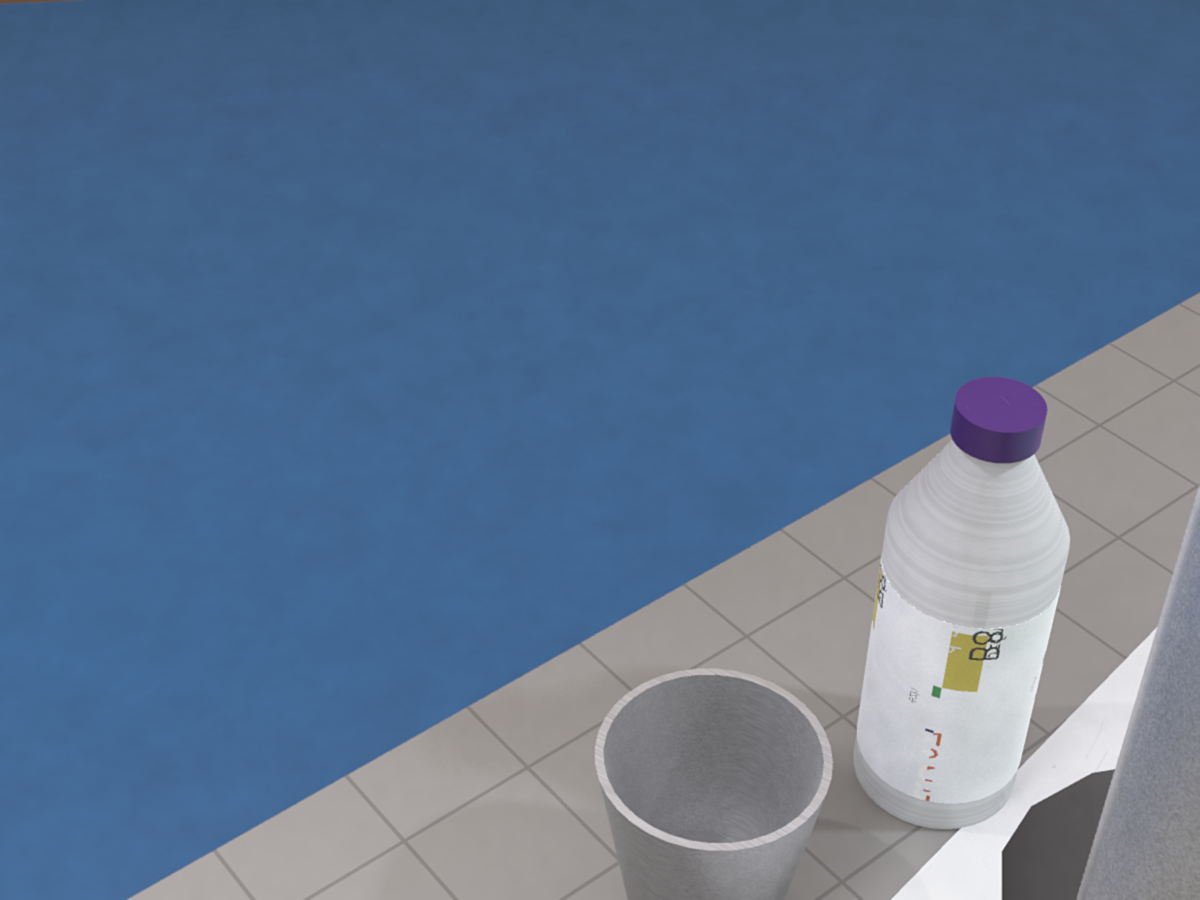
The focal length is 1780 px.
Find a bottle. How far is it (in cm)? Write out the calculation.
Location: (962, 616)
Endpoints: (877, 587), (1053, 617)
Span in pixels = sqrt((1053 - 877)^2 + (617 - 587)^2) = 179 px
True span ≈ 6.1 cm
Distance = focal length * true span / span in pixels = 1780 * 6.1 / 179 = 60.7 cm
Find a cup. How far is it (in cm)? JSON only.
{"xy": [711, 785], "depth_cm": 65.9}
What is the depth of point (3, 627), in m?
1.631
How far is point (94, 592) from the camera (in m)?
1.668
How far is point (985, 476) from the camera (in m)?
0.588
